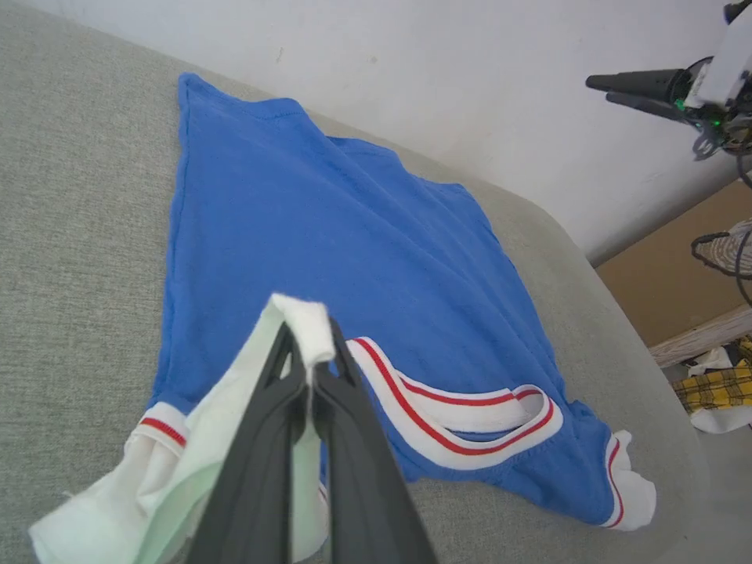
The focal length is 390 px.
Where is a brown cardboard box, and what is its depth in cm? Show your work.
Location: (674, 292)
Edge pixels: (668, 223), (725, 313)
Apparent size = √((725 − 668)² + (313 − 223)²) = 107 px
Actual size ≈ 23.2 cm
Distance from the camera = focal length × actual size / apparent size = 390 × 23.2 / 107 = 84.6 cm
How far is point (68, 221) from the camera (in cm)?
20.1
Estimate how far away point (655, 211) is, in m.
0.899
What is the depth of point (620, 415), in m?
0.402
